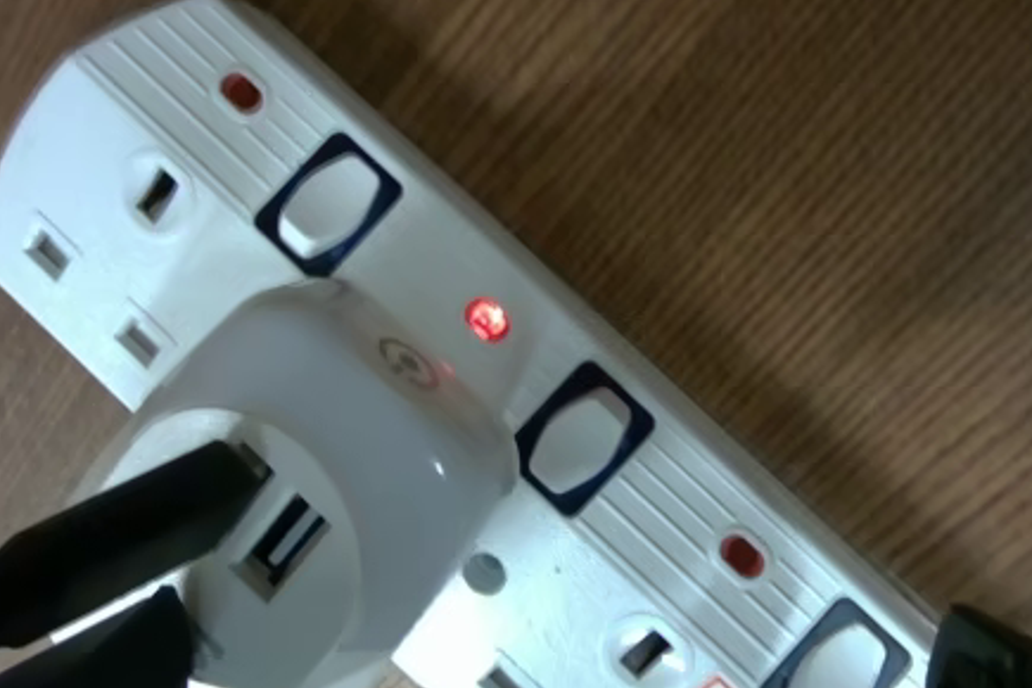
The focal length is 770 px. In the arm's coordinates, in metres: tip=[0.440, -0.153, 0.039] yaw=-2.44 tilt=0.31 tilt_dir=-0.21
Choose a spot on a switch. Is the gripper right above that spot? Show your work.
Switch: at (577, 442)
Spot straight below the gripper: (594, 550)
Error right in the picture ≈ -0.003 m
Error up in the picture ≈ 0.017 m
Picture right, in the arm's axes = (cos(yaw), sin(yaw)) = (cos(-2.44), sin(-2.44)) = (-0.764, -0.645)
Picture up, in the arm's axes = (-sin(yaw), cos(yaw)) = (0.645, -0.764)
Move = error right × picture right + error up × picture up = -0.003 × (-0.764, -0.645) + 0.017 × (0.645, -0.764) = (0.013, -0.011) m
Goal = tip + move = (0.440, -0.153) + (0.013, -0.011) = (0.453, -0.164) m
Distance to move = √(0.013² + (-0.011)²) = 0.017 m
Lined up (within 0.02 m)? 0.017 < 0.02, so yes
